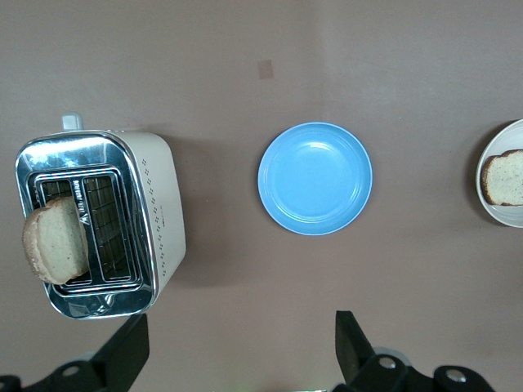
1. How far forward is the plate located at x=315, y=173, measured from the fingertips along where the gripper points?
approx. 15.9 inches
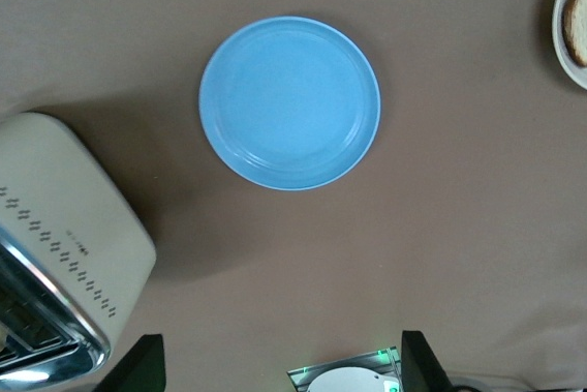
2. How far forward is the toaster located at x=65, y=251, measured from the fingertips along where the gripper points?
approx. 8.6 inches
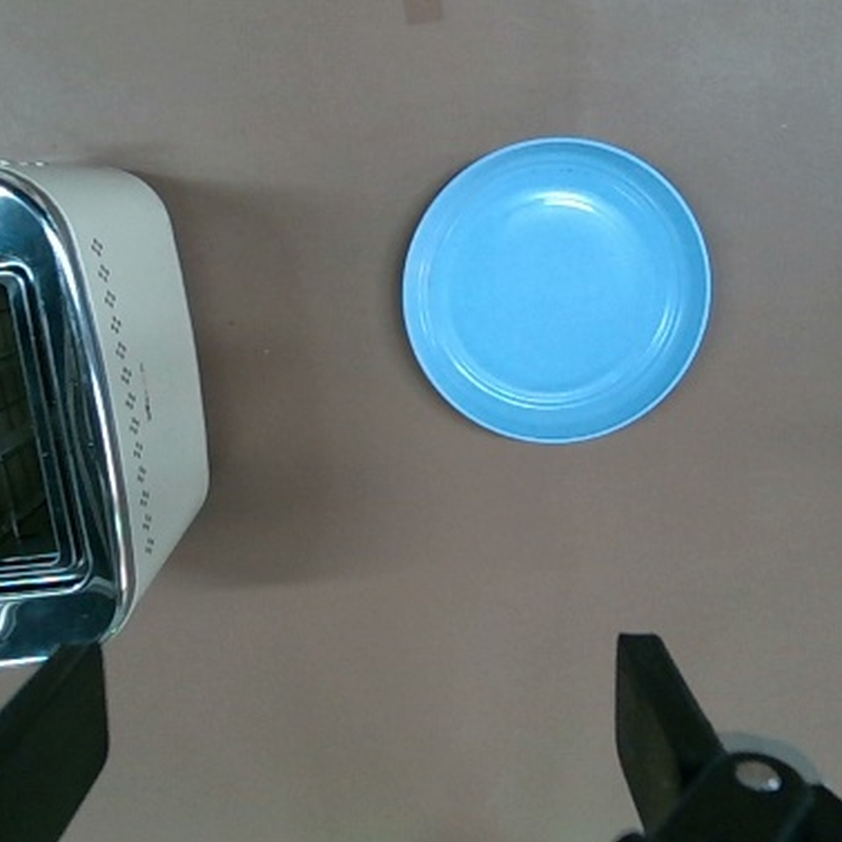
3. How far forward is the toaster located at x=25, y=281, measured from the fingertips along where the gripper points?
approx. 9.3 inches
